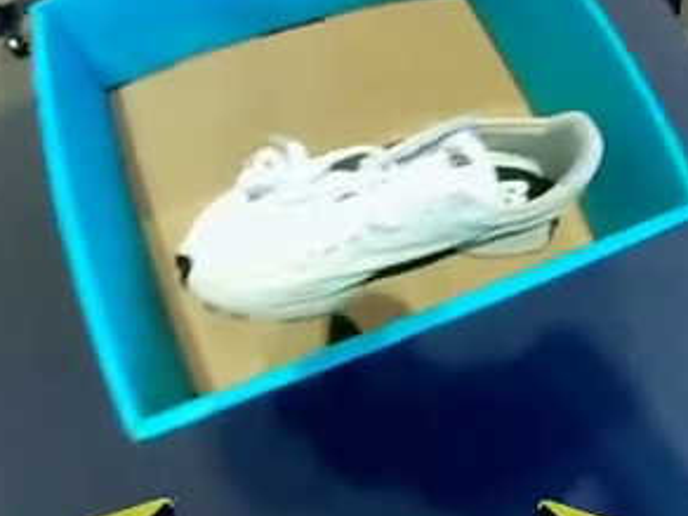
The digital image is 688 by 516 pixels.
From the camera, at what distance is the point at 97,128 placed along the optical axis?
337 millimetres

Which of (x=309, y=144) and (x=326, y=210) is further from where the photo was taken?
(x=309, y=144)

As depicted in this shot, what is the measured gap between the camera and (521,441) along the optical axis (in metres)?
0.362

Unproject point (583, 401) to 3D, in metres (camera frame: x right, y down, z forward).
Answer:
(0.203, 0.117, 0.373)

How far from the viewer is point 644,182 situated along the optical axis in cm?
31.4

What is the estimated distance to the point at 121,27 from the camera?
329 mm

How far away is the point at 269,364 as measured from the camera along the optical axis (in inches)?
14.08

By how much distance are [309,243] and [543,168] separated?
0.640 ft

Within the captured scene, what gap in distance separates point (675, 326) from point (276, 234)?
1.231ft

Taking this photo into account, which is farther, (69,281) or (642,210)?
(69,281)

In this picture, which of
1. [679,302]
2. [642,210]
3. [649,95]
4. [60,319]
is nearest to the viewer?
[649,95]

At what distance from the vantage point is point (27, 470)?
12.84 inches

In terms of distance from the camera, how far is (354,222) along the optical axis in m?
0.287

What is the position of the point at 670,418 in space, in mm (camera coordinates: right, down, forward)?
(308, 140, 376)

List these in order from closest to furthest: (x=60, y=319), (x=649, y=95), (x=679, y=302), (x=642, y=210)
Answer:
(x=649, y=95), (x=642, y=210), (x=60, y=319), (x=679, y=302)

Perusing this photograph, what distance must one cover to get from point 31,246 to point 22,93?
16.6 centimetres

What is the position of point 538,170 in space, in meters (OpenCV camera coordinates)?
(0.151, -0.072, 0.366)

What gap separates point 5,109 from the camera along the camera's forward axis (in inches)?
15.55

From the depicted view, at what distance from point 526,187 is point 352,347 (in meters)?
0.208

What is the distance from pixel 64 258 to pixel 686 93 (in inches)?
26.41

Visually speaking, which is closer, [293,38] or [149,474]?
[149,474]

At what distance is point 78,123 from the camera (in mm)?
292

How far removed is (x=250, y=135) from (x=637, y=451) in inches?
17.17
